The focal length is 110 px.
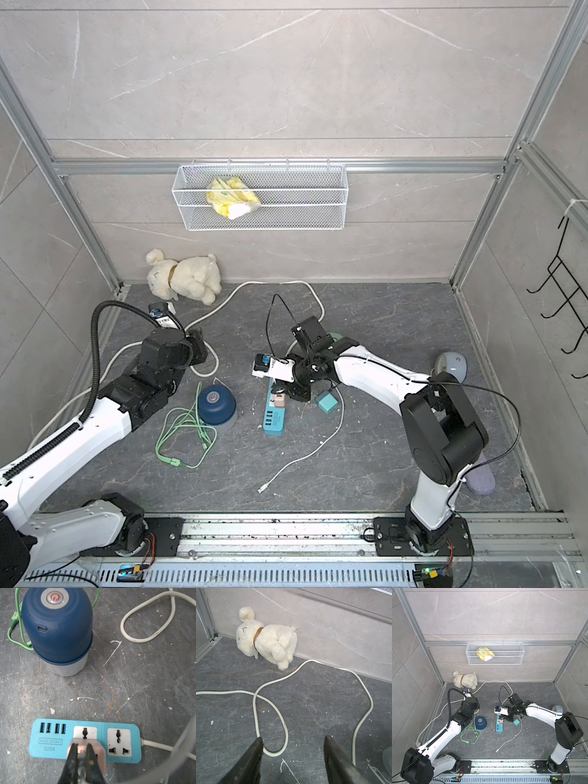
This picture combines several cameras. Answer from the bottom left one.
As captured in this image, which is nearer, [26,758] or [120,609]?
[26,758]

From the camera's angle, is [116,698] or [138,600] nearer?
[116,698]

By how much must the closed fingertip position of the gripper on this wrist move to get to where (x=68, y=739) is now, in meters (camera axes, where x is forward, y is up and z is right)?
(0.057, -0.019, -0.030)

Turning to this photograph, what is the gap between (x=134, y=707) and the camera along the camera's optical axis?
0.694 feet

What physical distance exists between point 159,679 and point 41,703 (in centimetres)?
23.0

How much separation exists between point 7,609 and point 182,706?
0.414 m

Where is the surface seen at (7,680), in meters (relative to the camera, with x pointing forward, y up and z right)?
(0.187, 0.011, -0.171)

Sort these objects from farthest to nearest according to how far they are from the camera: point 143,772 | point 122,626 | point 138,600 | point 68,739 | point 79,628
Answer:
1. point 138,600
2. point 122,626
3. point 143,772
4. point 68,739
5. point 79,628

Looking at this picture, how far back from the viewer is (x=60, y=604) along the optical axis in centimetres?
10.9

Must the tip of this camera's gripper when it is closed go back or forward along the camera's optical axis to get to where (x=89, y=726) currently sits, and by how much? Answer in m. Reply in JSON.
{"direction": "forward", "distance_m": 0.067}

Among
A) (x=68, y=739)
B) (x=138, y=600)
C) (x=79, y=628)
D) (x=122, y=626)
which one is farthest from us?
(x=138, y=600)

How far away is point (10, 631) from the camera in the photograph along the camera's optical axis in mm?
214

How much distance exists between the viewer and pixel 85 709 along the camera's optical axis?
0.644 feet

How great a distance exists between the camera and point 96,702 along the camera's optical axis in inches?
7.96

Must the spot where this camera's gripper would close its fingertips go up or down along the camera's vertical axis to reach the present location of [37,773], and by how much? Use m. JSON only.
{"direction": "down", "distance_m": 0.076}

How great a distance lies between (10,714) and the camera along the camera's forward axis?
17.3cm

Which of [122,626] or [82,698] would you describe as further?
[122,626]

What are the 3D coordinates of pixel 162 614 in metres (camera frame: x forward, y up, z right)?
(0.281, 0.156, 0.148)

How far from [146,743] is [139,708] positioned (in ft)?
0.176

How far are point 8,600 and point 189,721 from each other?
0.449m

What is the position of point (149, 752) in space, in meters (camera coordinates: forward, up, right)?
(0.195, -0.103, 0.084)

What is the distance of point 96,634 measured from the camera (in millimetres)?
241

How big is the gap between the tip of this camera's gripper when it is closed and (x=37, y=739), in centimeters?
9.1

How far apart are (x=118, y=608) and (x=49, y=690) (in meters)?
0.240

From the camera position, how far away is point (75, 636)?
0.396 ft

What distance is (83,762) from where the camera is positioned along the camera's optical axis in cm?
7.2

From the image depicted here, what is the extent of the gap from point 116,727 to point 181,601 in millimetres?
335
